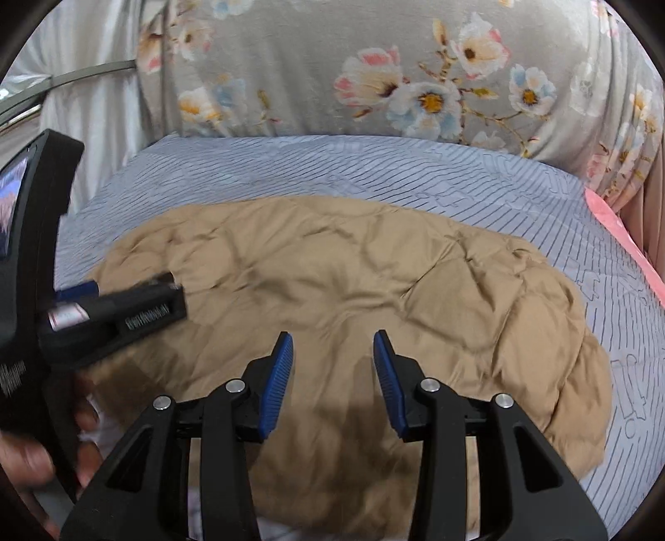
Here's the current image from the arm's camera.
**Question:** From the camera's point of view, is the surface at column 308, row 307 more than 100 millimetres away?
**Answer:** Yes

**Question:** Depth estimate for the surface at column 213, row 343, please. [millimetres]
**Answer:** Approx. 149 millimetres

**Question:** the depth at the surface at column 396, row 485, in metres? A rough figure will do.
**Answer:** Approx. 0.08 metres

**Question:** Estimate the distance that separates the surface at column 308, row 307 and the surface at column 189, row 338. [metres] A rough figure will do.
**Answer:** Approx. 0.09 metres

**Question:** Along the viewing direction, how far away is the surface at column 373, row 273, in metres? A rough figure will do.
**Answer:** Approx. 0.18 metres

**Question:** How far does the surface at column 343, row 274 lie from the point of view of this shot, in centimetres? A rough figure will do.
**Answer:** Approx. 18 centimetres

